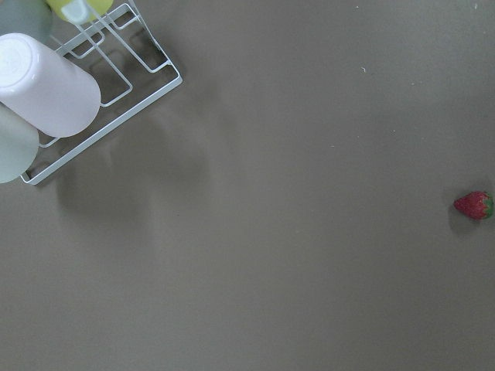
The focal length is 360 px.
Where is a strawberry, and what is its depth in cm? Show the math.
Location: (473, 205)
Opposite edges: (473, 191), (473, 219)
Span in the image = 219 - 191 = 28 px
Real span ~ 3.0 cm
Distance = focal length * real span / span in the image = 360 * 3.0 / 28 = 38.6 cm
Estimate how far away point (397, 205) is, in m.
0.408
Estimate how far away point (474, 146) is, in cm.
41.4
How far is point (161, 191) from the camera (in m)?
0.430
